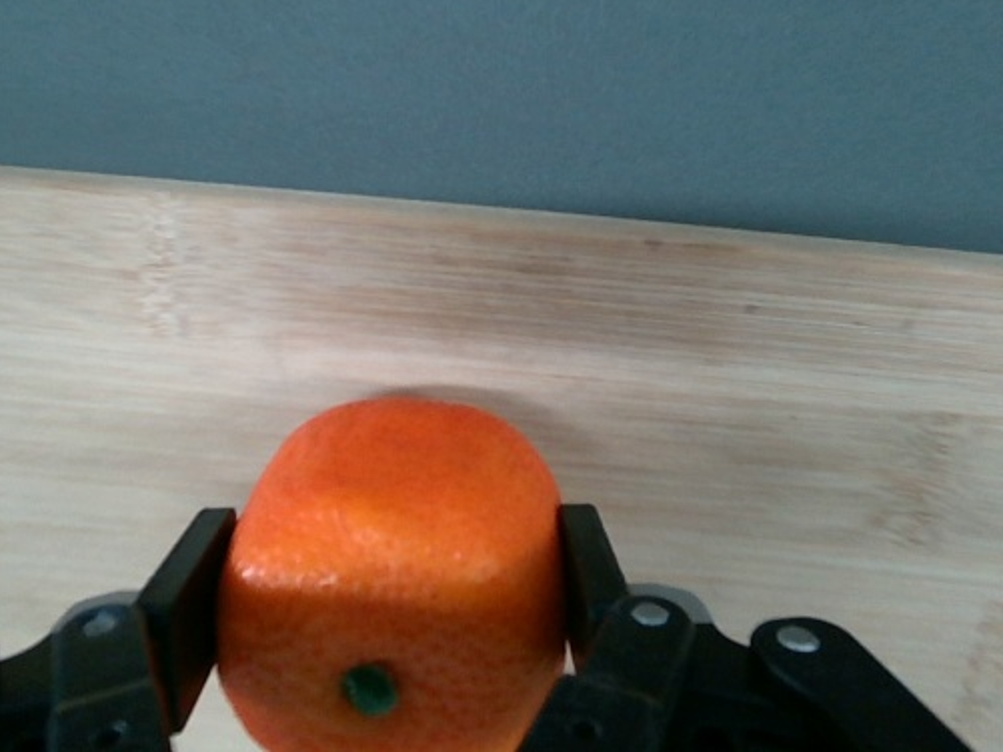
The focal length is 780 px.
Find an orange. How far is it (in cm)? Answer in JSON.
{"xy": [391, 621], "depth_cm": 12.8}
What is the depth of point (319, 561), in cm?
13.0
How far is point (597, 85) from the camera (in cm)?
17.5
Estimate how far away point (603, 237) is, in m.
0.171
